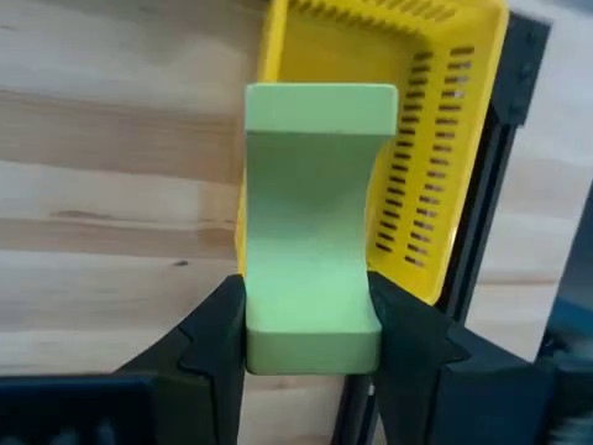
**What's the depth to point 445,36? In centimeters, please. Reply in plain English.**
Roughly 21.6 cm from the viewpoint.

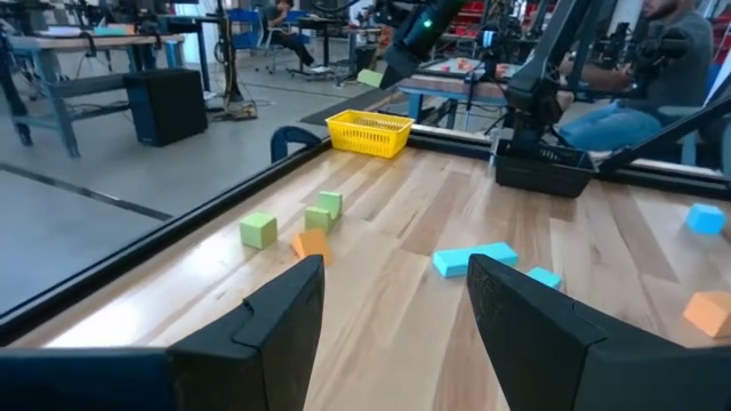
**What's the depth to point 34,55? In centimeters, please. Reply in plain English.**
Roughly 262.1 cm from the viewpoint.

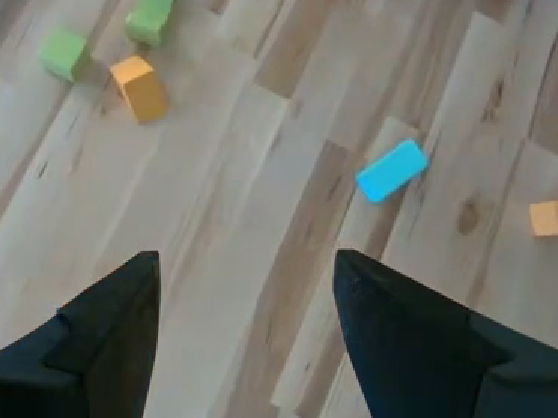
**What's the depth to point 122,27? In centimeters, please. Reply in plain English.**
Roughly 41.0 cm from the viewpoint.

